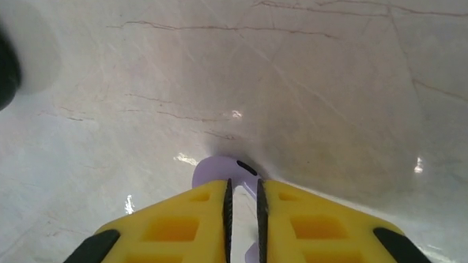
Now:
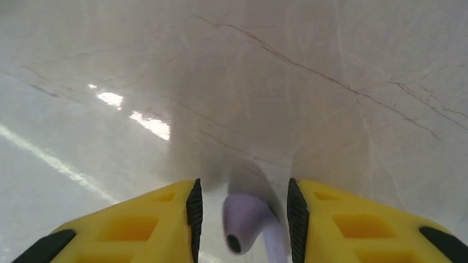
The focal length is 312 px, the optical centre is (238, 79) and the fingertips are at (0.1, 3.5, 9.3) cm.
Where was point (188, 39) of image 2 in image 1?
[114, 46]
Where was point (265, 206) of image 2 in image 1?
[235, 162]
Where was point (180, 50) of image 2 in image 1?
[115, 56]
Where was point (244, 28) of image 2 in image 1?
[136, 18]
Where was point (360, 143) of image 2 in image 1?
[269, 74]
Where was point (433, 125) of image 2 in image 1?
[321, 27]
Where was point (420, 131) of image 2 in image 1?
[313, 38]
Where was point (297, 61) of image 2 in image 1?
[180, 26]
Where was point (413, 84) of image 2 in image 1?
out of view
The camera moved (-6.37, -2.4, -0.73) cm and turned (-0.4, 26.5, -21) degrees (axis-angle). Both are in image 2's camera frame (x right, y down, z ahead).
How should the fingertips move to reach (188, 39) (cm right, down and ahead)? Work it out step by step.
Same point in image 1: (114, 46)
Lens distortion: small
Without the rotation = (114, 46) rotated by (0.4, -26.5, 21) degrees = (-73, -60)
Parallax in x = -73 − 188 = -261 px
Pixels from centre = -73 − 238 = -311 px
Depth = (focal length × move right − pixels from centre × move ahead) / parallax = (312 × (-6.37) − (-311) × (-0.73)) / (-261) = (-1987.44 − 227.03) / (-261) = -2214.47 / (-261) = 8.5 cm
Right of the camera = (x − centre x) × depth / focal length = (188 − 238) × 8.5 / 312 = -1.4 cm
Down from the camera = (y − centre y) × depth / focal length = (39 − 79) × 8.5 / 312 = -1.1 cm
Offset = (right, down, depth) − fingertips = (-1.4, -1.1, 8.5) − (0.1, 3.5, 9.3) = (-1.5, -4.6, -0.8) cm
Would closing now pinch that exact spot? no
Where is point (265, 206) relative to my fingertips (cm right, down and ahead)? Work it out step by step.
Same point in image 1: (235, 162)
Lens distortion: small
Without the rotation = (235, 162) rotated by (0.4, -26.5, 21) degrees = (46, 135)
Parallax in x = 46 − 265 = -219 px
Pixels from centre = 46 − 238 = -192 px
Depth = (focal length × move right − pixels from centre × move ahead) / parallax = (312 × (-6.37) − (-192) × (-0.73)) / (-219) = (-1987.44 − 140.16) / (-219) = -2127.6 / (-219) = 9.7 cm
Right of the camera = (x − centre x) × depth / focal length = (265 − 238) × 9.7 / 312 = 0.8 cm
Down from the camera = (y − centre y) × depth / focal length = (206 − 79) × 9.7 / 312 = 3.9 cm
Offset = (right, down, depth) − fingertips = (0.8, 3.9, 9.7) − (0.1, 3.5, 9.3) = (0.7, 0.4, 0.4) cm
Would closing now pinch that exact spot? yes
